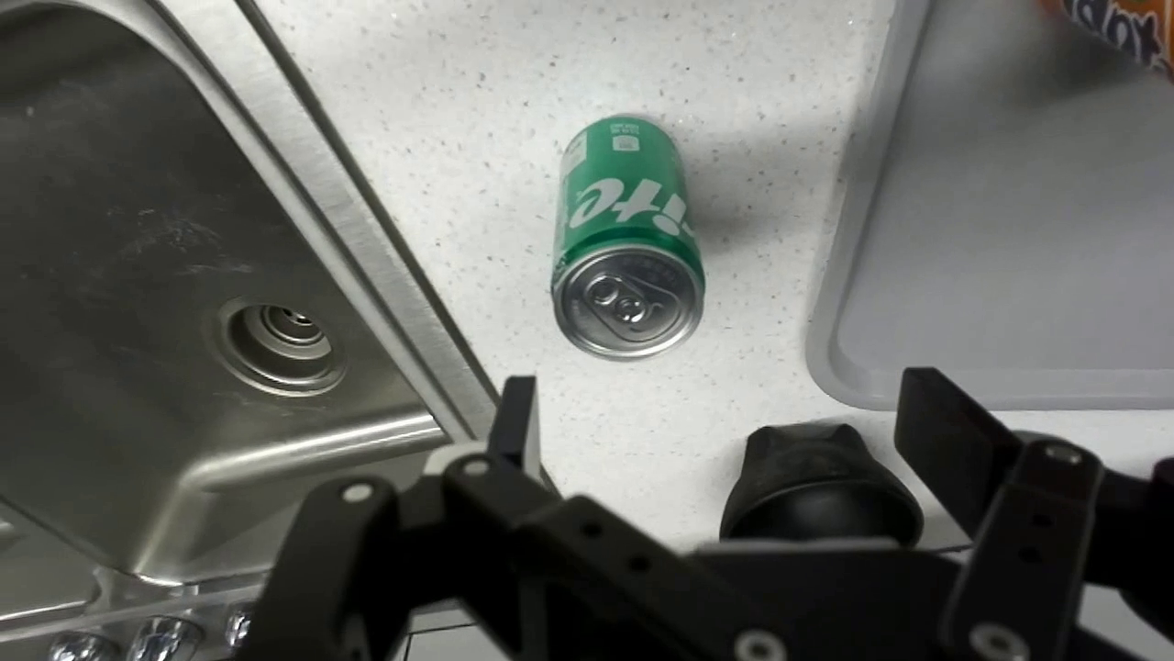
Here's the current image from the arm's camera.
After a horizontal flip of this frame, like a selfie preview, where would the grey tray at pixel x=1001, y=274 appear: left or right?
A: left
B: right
A
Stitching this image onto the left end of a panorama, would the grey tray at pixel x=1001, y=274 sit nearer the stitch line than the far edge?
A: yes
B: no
A
